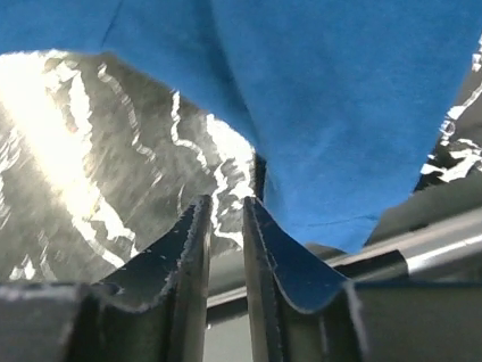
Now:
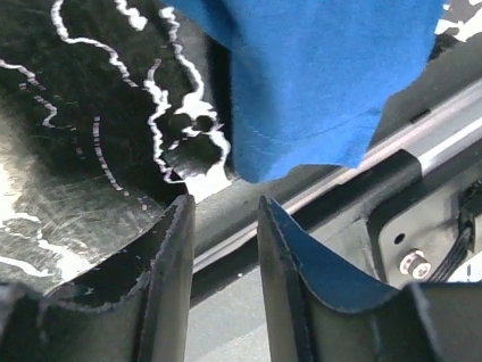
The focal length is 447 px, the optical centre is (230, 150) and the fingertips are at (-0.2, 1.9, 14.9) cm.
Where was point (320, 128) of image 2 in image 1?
[320, 221]
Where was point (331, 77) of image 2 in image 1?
[329, 191]
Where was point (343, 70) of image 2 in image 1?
[339, 188]
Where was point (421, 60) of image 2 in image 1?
[407, 189]
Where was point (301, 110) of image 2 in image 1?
[305, 209]
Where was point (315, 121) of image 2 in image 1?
[315, 216]
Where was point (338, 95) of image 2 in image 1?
[334, 202]
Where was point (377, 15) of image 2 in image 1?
[370, 158]
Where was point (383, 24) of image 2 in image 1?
[374, 164]
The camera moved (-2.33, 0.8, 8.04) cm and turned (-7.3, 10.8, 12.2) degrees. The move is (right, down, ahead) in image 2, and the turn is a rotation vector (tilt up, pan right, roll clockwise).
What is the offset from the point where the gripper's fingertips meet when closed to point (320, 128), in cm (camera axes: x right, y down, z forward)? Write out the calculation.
Match in image 1: (320, 221)
Lens distortion: small
Corrected for the turn = (320, 221) rotated by (7.3, -10.8, -12.2) degrees = (241, 152)
Parallax in x = 241 - 320 = -79 px
Pixels from centre = 241 - 230 = 11 px
Depth = (focal length * move right - pixels from centre * move ahead) / parallax = (447 * (-2.33) - 11 * 8.04) / (-79) = (-1041.51 - 88.44) / (-79) = -1129.95 / (-79) = 14.3 cm
Right of the camera = (x - centre x) * depth / focal length = (320 - 230) * 14.3 / 447 = 2.9 cm
Down from the camera = (y - centre y) * depth / focal length = (128 - 150) * 14.3 / 447 = -0.7 cm
From the fingertips = (right, down, depth) - fingertips = (2.9, -0.7, 14.3) - (-0.2, 1.9, 14.9) = (3.1, -2.6, -0.6) cm
If I closed now, would that point be between the fingertips? no
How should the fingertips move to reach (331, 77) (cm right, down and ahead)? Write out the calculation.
Match in image 1: (329, 191)
Lens distortion: small
Corrected for the turn = (329, 191) rotated by (7.3, -10.8, -12.2) degrees = (244, 121)
Parallax in x = 244 - 331 = -87 px
Pixels from centre = 244 - 230 = 14 px
Depth = (focal length * move right - pixels from centre * move ahead) / parallax = (447 * (-2.33) - 14 * 8.04) / (-87) = (-1041.51 - 112.56) / (-87) = -1154.07 / (-87) = 13.3 cm
Right of the camera = (x - centre x) * depth / focal length = (331 - 230) * 13.3 / 447 = 3.0 cm
Down from the camera = (y - centre y) * depth / focal length = (77 - 150) * 13.3 / 447 = -2.2 cm
From the fingertips = (right, down, depth) - fingertips = (3.0, -2.2, 13.3) - (-0.2, 1.9, 14.9) = (3.2, -4.1, -1.6) cm
If I closed now, would that point be between the fingertips? no
